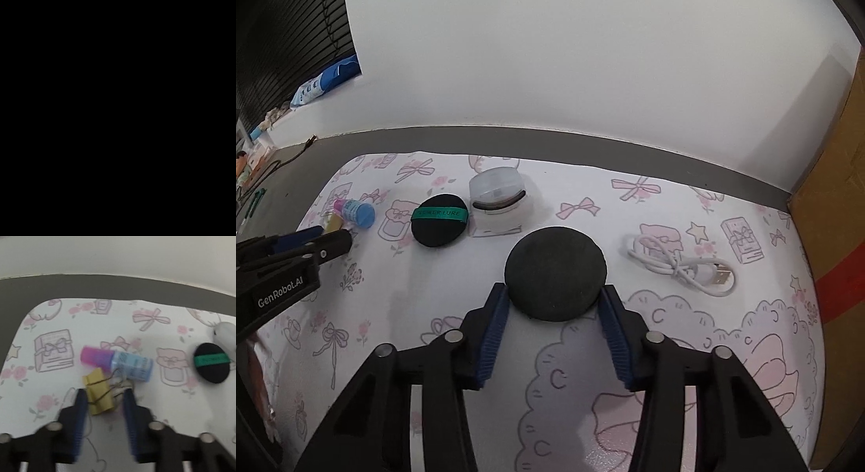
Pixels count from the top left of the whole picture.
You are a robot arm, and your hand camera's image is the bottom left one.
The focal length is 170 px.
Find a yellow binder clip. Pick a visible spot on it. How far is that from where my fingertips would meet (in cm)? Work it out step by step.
Where the fingertips would meet: at (104, 394), depth: about 13.1 cm
Yellow binder clip: at (98, 395), depth: about 12.1 cm
Forward = object depth - fingertip depth = 12.1 - 13.1 = -1.0 cm
Right of the fingertips: about -0.4 cm
Down from the fingertips: about -0.1 cm
Distance = sqrt(forward^2 + right^2 + down^2) = sqrt((-1.0)^2 + (-0.4)^2 + (-0.1)^2) = 1.1 cm
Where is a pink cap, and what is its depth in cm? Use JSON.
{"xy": [95, 357], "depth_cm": 13.5}
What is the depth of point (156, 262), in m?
0.192
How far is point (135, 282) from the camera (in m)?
0.208
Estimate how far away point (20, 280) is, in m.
0.220
